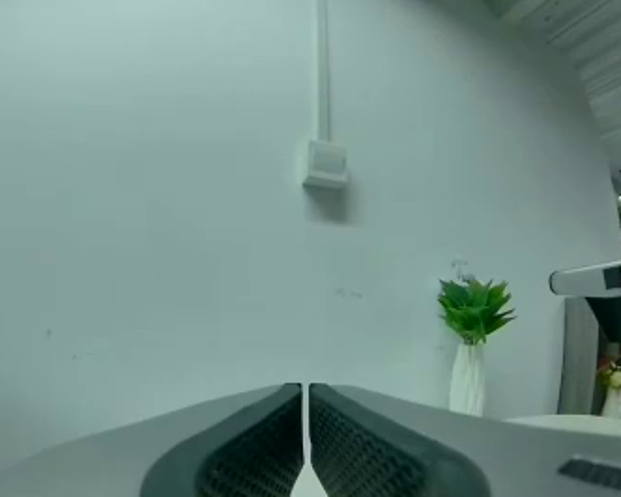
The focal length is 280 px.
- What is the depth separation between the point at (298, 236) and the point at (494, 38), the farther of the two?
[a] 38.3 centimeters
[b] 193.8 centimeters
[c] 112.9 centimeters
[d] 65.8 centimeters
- [a] 38.3 centimeters
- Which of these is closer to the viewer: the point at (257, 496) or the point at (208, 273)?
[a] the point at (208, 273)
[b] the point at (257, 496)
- [b] the point at (257, 496)
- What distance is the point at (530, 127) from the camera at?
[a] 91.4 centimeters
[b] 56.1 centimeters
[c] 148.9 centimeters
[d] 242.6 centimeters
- [a] 91.4 centimeters
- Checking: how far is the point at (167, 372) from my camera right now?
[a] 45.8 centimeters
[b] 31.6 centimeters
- [a] 45.8 centimeters
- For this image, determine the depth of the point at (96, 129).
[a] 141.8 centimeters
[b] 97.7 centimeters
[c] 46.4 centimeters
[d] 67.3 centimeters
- [c] 46.4 centimeters
